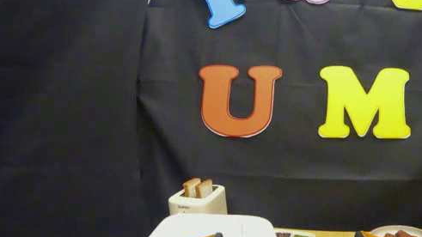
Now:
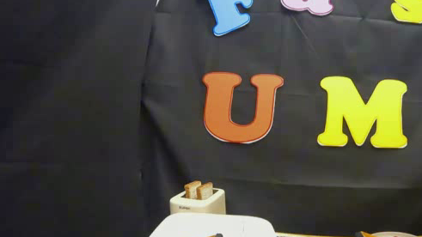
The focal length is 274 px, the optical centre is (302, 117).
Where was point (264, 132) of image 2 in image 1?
[263, 125]
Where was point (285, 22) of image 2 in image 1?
[282, 12]
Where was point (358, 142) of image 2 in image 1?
[361, 133]
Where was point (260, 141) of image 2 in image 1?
[260, 134]
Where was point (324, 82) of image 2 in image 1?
[324, 72]
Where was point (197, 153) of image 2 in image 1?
[196, 149]
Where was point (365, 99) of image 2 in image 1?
[367, 88]
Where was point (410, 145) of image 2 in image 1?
[413, 135]
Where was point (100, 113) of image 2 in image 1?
[95, 112]
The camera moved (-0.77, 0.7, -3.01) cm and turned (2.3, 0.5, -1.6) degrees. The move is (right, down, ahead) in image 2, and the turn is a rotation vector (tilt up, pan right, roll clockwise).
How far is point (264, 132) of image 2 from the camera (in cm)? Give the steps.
In image 1: (263, 125)
Lens distortion: small
Corrected for the turn = (263, 125) rotated by (-2.3, -0.5, 1.6) degrees = (260, 135)
Shift in x = 260 - 264 = -4 px, too small to triangulate
Estimated depth ≈ 102.6 cm
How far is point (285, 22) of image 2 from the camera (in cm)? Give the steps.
In image 1: (282, 12)
Lens distortion: too large to triangulate
Estimated depth ≈ 107.4 cm
